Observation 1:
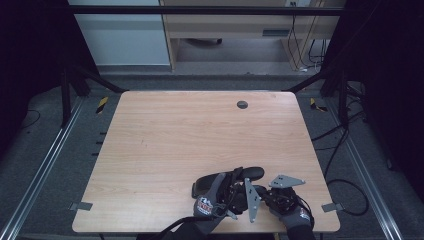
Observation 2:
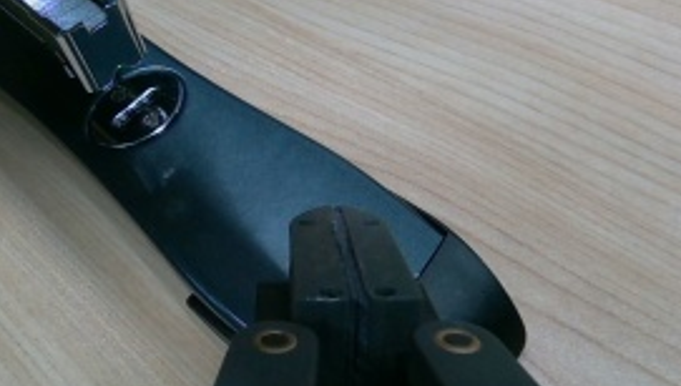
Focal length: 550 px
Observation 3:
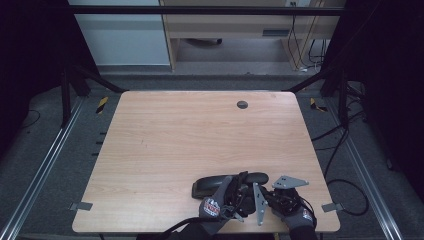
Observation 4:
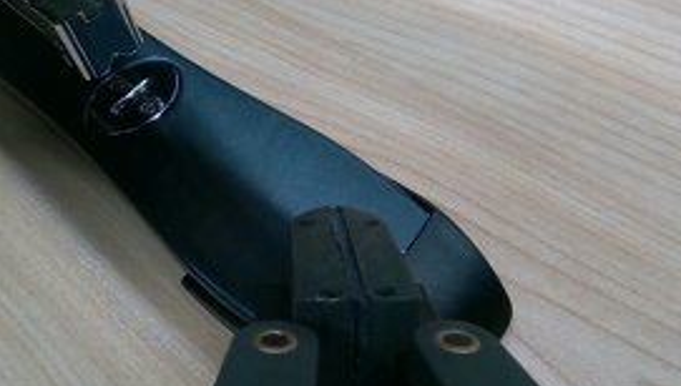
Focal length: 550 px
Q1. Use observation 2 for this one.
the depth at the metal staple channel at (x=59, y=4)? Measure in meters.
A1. About 0.119 meters

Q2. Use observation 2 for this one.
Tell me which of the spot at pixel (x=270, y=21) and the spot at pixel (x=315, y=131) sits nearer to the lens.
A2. The spot at pixel (x=315, y=131)

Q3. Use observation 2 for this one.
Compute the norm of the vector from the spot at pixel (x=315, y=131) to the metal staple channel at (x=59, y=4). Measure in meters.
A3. About 0.071 meters

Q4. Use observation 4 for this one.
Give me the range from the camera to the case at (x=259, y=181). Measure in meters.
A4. About 0.130 meters

